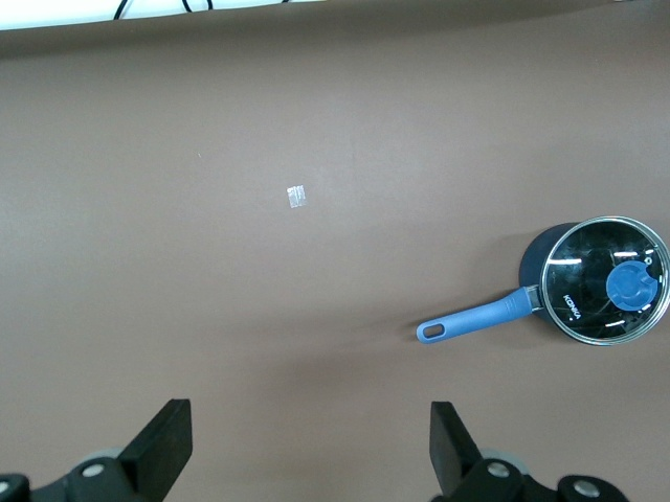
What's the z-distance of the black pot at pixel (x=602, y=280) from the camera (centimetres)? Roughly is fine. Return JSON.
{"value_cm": 52}
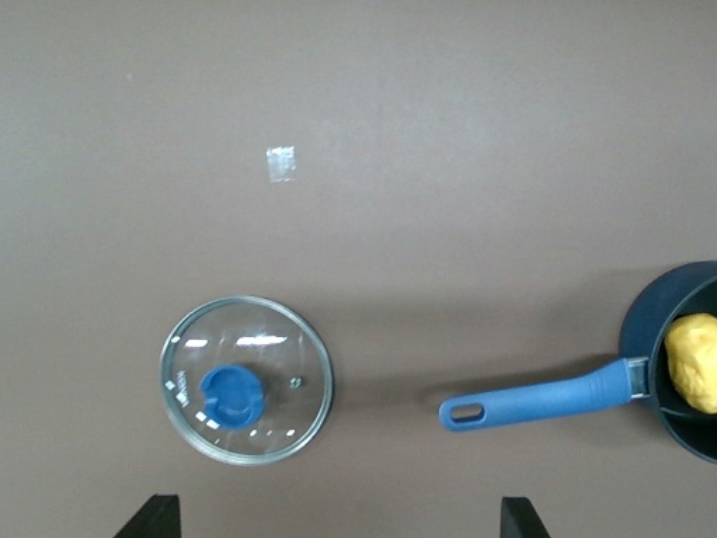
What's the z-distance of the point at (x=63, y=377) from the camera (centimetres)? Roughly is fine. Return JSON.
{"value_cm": 55}
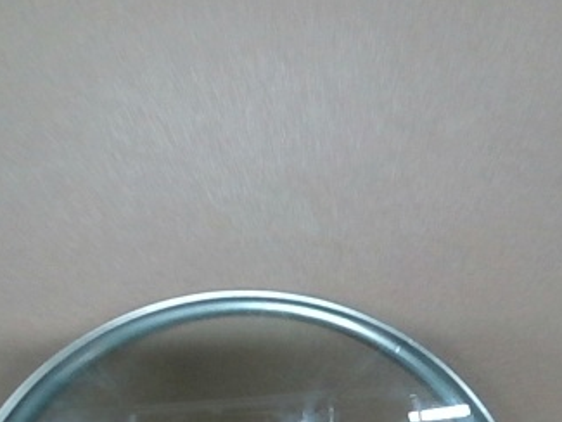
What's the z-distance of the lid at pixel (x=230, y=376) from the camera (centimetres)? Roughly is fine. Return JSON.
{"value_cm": 19}
